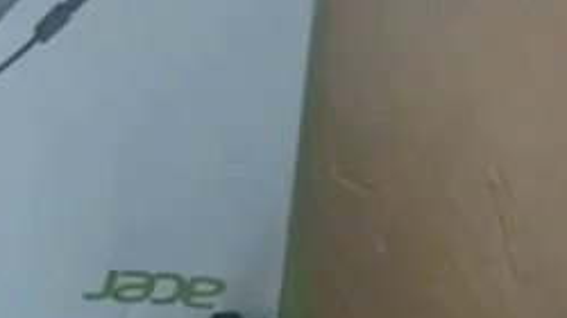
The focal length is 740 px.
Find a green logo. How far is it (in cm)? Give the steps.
Pixel: (132, 287)
Edge pixels: (106, 285), (223, 293)
Size in the image = sqrt((223 - 106)^2 + (293 - 285)^2) = 117 px
Real size ≈ 1.8 cm
Depth = focal length * real size / size in the image = 740 * 1.8 / 117 = 11.4 cm
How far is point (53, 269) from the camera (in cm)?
11.6
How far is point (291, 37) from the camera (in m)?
0.108
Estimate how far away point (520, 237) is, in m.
0.109
